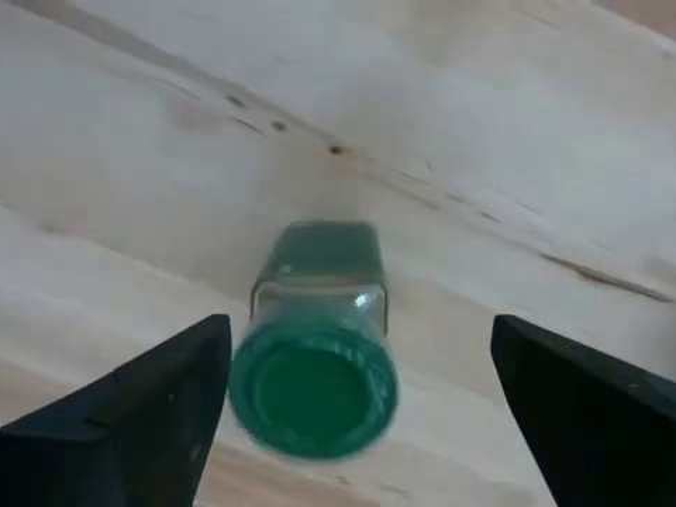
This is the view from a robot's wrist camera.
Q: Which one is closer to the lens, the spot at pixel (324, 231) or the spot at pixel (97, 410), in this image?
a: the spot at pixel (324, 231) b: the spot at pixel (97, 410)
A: b
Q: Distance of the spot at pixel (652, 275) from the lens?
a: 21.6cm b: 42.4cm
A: a
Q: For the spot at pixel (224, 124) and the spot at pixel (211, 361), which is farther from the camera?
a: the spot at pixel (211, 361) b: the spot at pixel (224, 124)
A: b
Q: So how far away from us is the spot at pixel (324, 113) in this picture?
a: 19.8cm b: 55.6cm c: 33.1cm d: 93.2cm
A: a
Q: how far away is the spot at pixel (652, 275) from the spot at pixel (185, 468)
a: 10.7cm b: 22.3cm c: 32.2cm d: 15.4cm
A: b
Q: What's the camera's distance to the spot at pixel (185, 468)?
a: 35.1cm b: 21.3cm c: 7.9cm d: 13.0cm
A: c
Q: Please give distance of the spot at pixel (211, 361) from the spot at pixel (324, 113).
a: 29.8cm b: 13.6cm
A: b
